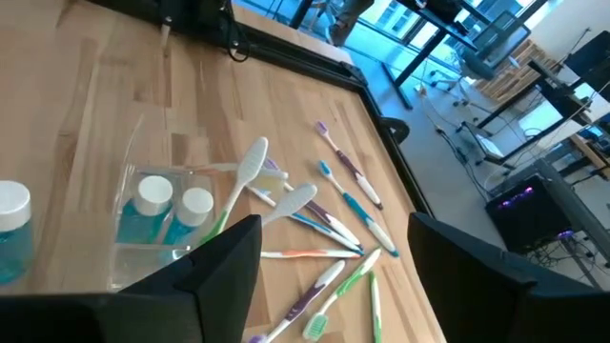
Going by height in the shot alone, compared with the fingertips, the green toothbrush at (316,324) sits lower.
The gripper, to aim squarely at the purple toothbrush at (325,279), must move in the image down.
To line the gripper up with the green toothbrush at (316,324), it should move 0.5 cm to the left and 20.0 cm down.
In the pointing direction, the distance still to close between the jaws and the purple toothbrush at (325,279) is 18.9 cm.
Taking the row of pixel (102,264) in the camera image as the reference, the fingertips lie above it.
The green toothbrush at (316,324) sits 31.3 cm from the camera.
